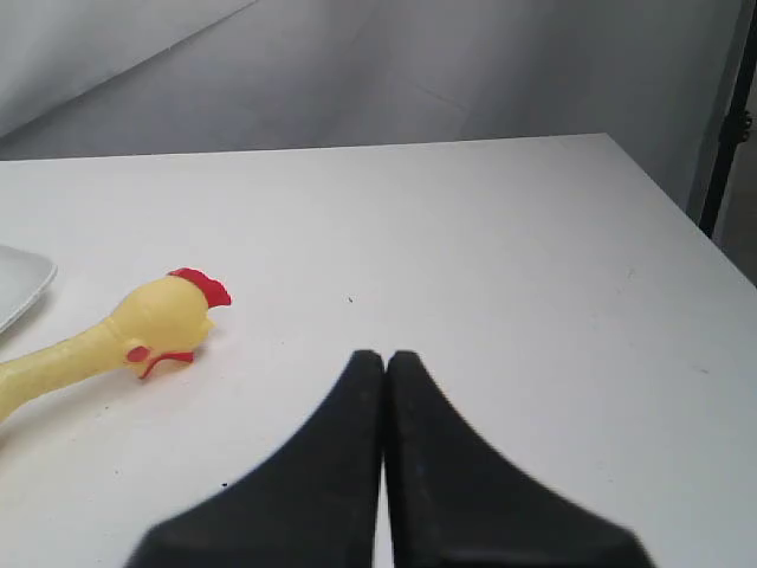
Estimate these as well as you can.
* **Euclidean distance to the plate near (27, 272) from fingertips:** 42.3 cm.
* **fingertip-to-chicken distance:** 26.6 cm.
